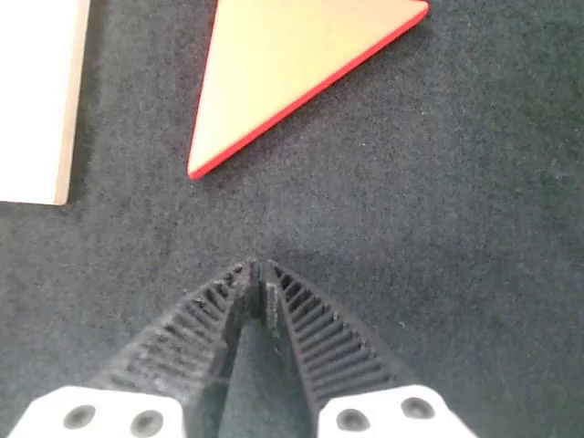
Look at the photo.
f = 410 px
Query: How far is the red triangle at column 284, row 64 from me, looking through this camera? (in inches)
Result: 5.5 in
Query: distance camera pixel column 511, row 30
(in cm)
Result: 13.8 cm
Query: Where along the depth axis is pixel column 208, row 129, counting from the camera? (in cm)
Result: 13.6 cm
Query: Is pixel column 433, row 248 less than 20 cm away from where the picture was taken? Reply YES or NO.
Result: YES
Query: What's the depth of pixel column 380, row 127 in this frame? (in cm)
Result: 14.0 cm
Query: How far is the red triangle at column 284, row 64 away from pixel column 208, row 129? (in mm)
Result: 33 mm
